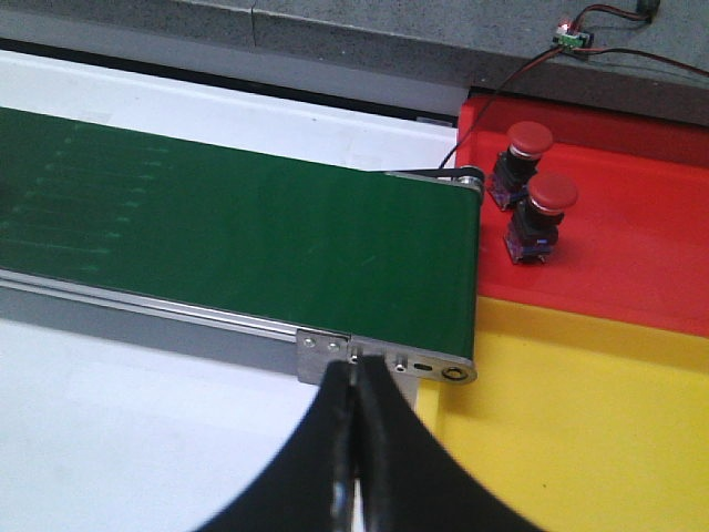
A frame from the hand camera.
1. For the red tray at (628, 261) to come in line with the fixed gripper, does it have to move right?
No.
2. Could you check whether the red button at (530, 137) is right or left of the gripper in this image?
Right.
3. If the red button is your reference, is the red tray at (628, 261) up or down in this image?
Down.
